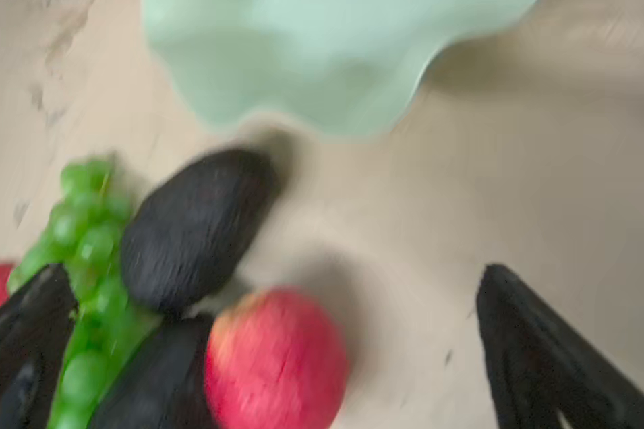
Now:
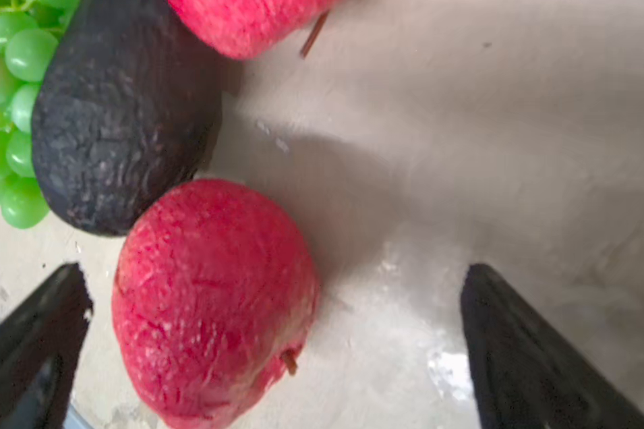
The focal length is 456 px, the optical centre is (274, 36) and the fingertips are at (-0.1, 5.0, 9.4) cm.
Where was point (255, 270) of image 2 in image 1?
out of view
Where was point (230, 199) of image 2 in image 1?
out of view
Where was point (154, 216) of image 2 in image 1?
out of view
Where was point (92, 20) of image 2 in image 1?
[146, 390]
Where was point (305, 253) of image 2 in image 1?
out of view
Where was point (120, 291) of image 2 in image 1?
out of view
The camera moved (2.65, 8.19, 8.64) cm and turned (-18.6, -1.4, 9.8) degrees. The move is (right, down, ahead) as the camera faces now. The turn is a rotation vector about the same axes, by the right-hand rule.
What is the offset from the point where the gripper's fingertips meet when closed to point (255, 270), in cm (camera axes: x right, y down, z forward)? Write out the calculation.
In image 1: out of view, so can't triangulate
Depth by eye: about 11.3 cm
Right of the camera: about -0.5 cm
Down from the camera: about 5.4 cm
From the fingertips = (right, down, depth) - fingertips = (-0.5, 5.4, 11.3) - (-0.1, 5.0, 9.4) = (-0.4, 0.4, 1.9) cm
If I closed now, would that point be between the fingertips? maybe
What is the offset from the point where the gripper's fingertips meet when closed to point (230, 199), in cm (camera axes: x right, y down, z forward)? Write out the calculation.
In image 1: out of view, so can't triangulate
Depth by eye: about 12.5 cm
Right of the camera: about -1.2 cm
Down from the camera: about 4.2 cm
From the fingertips = (right, down, depth) - fingertips = (-1.2, 4.2, 12.5) - (-0.1, 5.0, 9.4) = (-1.1, -0.8, 3.1) cm
If I closed now, would that point be between the fingertips? no
